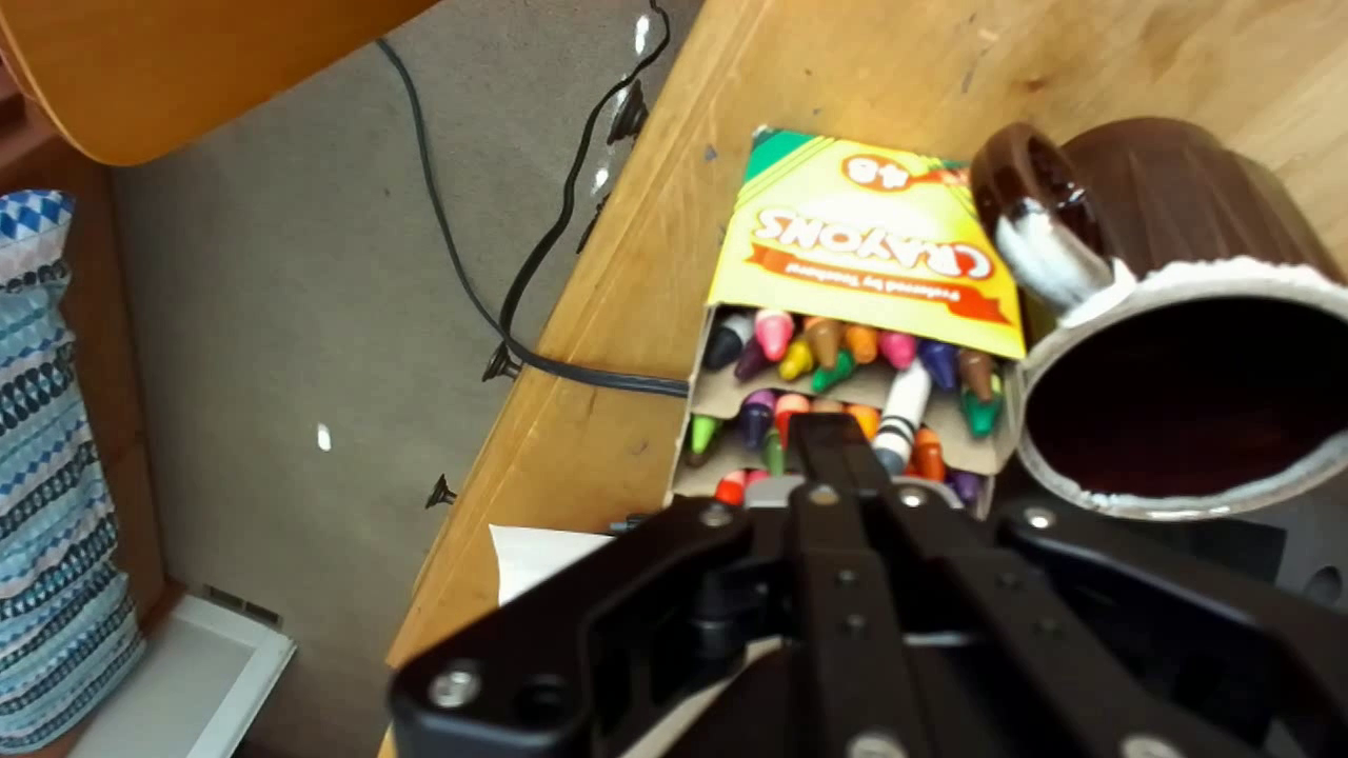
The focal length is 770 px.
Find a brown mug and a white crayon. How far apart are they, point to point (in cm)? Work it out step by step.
Brown mug: at (1149, 230), depth ≈ 16.3 cm
White crayon: at (910, 391), depth ≈ 17.8 cm
Difference in the image plane ≈ 5.7 cm
Depth difference = 17.8 - 16.3 = 1.5 cm
Distance = sqrt(difference in the image plane^2 + depth difference^2) = sqrt(5.7^2 + 1.5^2) = 5.9 cm
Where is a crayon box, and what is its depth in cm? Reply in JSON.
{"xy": [858, 248], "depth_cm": 19.5}
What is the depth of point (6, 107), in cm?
103.9
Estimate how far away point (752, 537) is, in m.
0.123
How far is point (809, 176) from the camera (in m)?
0.216
